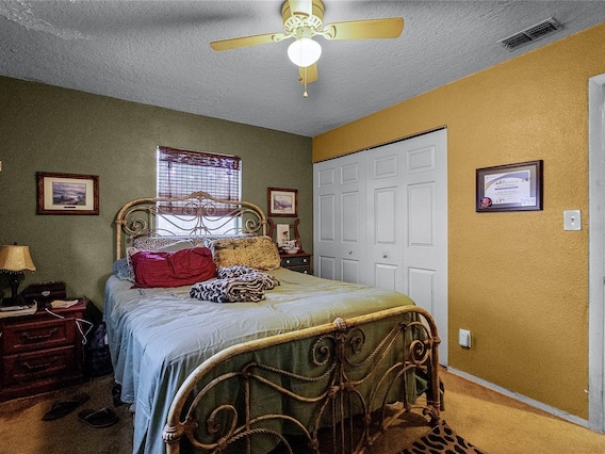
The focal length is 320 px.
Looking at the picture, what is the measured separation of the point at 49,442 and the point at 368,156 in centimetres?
359

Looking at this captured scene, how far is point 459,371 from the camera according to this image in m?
2.83

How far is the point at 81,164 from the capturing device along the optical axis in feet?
9.62

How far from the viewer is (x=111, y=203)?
3079 millimetres

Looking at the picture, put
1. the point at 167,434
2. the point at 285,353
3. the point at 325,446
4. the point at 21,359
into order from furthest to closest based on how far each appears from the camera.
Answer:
1. the point at 21,359
2. the point at 325,446
3. the point at 285,353
4. the point at 167,434

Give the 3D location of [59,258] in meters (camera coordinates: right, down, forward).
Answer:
(-2.20, 0.28, 2.80)

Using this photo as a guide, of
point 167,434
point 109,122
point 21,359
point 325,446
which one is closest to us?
point 167,434

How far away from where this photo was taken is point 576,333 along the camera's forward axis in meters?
2.18

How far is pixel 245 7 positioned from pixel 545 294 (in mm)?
2714

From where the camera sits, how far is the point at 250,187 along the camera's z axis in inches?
157

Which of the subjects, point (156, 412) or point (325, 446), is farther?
point (325, 446)

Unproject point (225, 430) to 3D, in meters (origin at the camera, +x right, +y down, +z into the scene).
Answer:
(-0.32, 0.83, 1.29)

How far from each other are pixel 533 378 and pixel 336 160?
2.92 meters

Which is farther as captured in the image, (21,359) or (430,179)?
(430,179)

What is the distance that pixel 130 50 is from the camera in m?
2.25

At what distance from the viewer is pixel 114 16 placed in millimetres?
1886

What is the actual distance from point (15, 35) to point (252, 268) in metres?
2.47

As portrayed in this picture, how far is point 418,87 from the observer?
118 inches

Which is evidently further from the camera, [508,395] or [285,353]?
[508,395]

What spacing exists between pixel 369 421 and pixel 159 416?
1.07 meters

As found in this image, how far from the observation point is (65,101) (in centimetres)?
285

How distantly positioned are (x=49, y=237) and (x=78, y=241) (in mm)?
220

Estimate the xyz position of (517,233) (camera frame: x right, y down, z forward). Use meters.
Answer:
(1.60, 0.05, 2.47)
